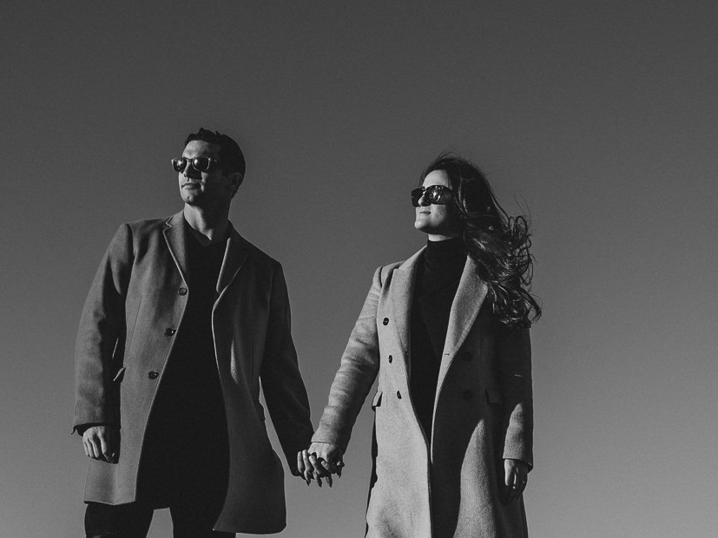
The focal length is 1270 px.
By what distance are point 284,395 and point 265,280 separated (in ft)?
1.55

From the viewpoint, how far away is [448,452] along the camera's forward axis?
4651 millimetres

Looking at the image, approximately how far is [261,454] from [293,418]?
34 centimetres

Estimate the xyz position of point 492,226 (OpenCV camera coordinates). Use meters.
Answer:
(0.55, -0.17, 5.18)

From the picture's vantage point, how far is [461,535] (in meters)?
4.49

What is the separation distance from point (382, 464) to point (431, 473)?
23 centimetres

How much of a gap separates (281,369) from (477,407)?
2.99 ft

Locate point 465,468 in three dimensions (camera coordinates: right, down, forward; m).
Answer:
(0.39, 0.73, 4.62)

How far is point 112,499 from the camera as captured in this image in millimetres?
4587

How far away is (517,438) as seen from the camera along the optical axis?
470 centimetres

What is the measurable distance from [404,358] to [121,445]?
1.09 meters

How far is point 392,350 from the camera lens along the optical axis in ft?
16.2

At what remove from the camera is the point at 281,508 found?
191 inches

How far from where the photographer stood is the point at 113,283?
5059mm

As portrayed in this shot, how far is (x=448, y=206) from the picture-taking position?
5.26 metres

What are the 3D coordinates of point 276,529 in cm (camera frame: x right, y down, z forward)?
(-31, 99, 481)

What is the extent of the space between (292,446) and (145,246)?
984 mm

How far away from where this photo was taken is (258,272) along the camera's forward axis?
5.22 metres
